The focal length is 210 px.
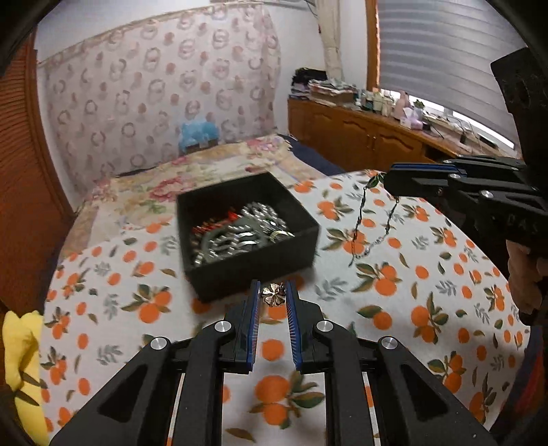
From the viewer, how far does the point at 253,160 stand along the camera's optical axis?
3.817ft

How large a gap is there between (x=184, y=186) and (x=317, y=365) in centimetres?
104.7

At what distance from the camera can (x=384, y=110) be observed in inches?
51.37

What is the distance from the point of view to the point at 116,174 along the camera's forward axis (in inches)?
60.91

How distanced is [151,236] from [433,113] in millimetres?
1878

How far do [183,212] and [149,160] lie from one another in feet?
6.241

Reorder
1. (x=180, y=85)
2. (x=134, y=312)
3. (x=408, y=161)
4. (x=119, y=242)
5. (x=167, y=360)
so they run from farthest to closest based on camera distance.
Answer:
(x=180, y=85)
(x=408, y=161)
(x=119, y=242)
(x=134, y=312)
(x=167, y=360)

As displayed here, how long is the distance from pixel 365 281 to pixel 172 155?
205.1cm

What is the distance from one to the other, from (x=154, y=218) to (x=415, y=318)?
88.6 centimetres

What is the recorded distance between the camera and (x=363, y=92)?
57.58 inches

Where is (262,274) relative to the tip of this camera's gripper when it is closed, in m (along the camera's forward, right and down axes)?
(0.070, -0.011, 0.005)

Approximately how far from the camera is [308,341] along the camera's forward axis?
2.99 inches

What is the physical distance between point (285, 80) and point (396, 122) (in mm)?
1271

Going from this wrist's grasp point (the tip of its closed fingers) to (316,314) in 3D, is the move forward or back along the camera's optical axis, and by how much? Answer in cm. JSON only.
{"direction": "back", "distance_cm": 3.9}

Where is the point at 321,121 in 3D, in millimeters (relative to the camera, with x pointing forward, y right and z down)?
(1666, 423, -1003)

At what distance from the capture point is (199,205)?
25.8 cm

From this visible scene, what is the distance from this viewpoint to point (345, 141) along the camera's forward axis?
1.508 m

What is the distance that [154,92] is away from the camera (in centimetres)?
131.9

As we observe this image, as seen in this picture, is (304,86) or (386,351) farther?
(304,86)

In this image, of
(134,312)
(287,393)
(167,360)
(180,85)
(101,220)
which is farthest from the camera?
(180,85)

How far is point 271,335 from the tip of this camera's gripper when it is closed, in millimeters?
70

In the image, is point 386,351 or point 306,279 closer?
point 386,351

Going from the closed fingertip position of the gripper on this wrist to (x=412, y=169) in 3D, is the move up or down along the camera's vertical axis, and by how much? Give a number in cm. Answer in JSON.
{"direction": "up", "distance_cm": 7.5}

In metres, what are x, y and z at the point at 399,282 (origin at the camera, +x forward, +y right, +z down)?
(0.206, 0.144, 0.056)

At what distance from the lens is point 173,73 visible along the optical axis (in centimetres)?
130.2

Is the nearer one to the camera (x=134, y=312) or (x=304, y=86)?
(x=134, y=312)

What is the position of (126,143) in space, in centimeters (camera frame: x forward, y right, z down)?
(145.0, -134.3, -81.6)
